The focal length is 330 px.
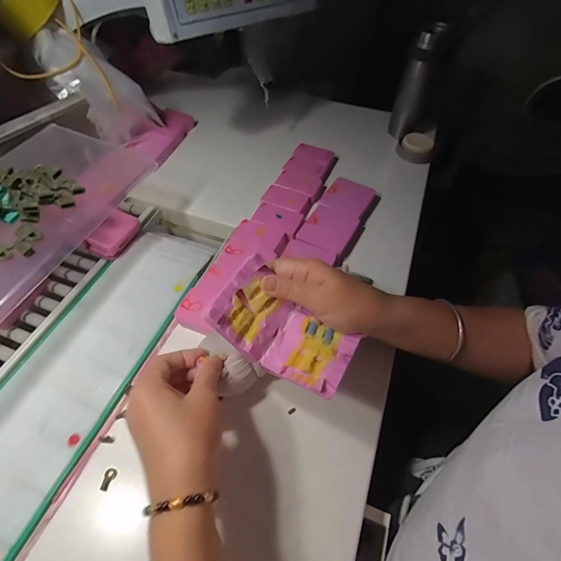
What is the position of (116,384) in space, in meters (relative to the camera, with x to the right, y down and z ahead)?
(-0.175, 0.111, 0.351)

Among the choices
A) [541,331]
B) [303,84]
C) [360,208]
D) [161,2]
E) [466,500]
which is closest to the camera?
[466,500]

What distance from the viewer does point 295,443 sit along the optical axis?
0.335 metres

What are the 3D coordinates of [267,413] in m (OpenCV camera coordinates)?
(-0.013, 0.139, 0.344)

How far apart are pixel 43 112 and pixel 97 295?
11.10 inches

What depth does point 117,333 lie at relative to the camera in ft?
1.266

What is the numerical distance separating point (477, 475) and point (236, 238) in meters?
0.361

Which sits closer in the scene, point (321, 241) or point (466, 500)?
point (466, 500)

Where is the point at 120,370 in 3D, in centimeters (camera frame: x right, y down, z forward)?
(-17.5, 9.8, 36.1)

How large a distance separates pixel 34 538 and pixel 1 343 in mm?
214

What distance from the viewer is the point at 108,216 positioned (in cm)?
45.1

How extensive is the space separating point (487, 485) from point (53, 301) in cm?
48.4

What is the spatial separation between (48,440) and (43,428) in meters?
0.013

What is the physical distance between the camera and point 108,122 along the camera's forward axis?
1.771 ft

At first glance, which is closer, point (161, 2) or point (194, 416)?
point (194, 416)

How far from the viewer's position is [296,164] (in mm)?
573

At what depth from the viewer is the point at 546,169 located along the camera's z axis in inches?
35.50

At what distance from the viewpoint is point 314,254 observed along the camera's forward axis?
45.5cm

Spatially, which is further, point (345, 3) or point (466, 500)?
point (345, 3)

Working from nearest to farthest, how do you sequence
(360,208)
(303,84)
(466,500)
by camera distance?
(466,500), (360,208), (303,84)

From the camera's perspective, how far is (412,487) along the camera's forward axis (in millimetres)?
373

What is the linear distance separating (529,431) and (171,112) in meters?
0.728

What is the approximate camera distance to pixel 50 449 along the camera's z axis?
0.313m
